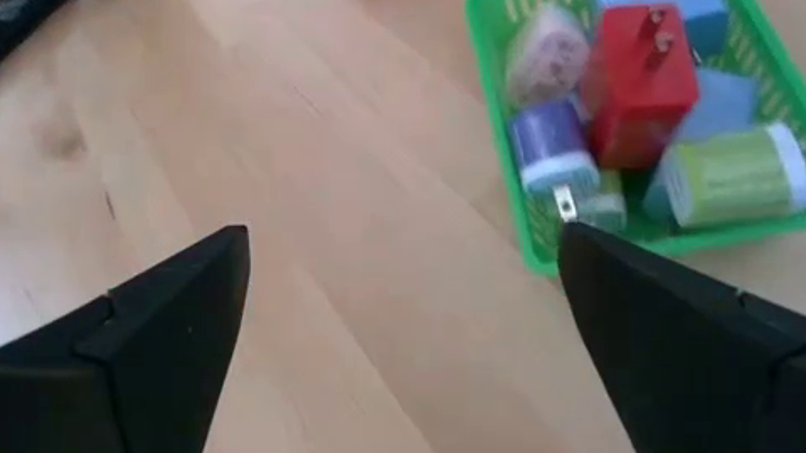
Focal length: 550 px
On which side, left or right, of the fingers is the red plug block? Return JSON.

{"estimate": "right"}

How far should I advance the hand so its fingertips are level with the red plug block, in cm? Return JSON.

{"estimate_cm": 10.0}

